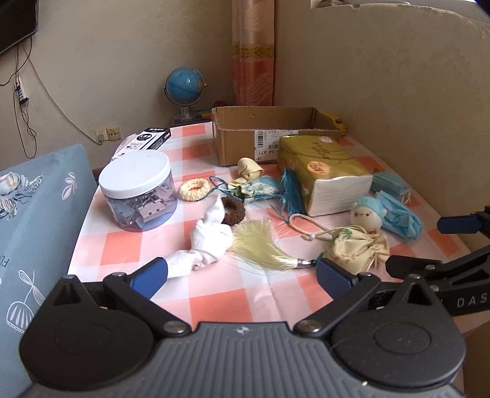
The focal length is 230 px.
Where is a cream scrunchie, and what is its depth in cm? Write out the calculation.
Location: (193, 189)
Edge pixels: (179, 193), (209, 186)
Apparent size = sqrt((209 - 179)^2 + (193 - 186)^2) = 31 px
True size: about 4.6 cm
Depth = focal length * true size / apparent size = 230 * 4.6 / 31 = 34.1 cm
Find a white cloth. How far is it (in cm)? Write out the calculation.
Location: (211, 238)
Edge pixels: (190, 234), (219, 259)
Apparent size = sqrt((219 - 190)^2 + (259 - 234)^2) = 38 px
True size: about 3.9 cm
Depth = focal length * true size / apparent size = 230 * 3.9 / 38 = 23.6 cm
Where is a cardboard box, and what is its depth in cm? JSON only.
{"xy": [245, 132], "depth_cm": 35.2}
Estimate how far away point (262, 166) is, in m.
0.39
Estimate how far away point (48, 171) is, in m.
0.57
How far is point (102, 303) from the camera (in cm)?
8.2
